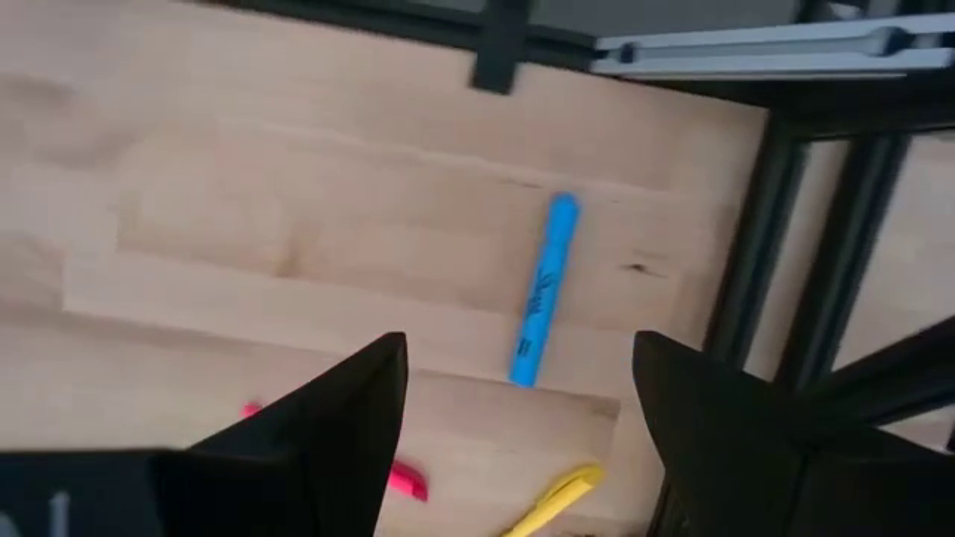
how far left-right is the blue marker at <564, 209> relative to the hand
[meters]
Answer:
right: 0.039 meters
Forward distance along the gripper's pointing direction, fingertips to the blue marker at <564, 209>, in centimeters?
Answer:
approximately 18.7 centimeters
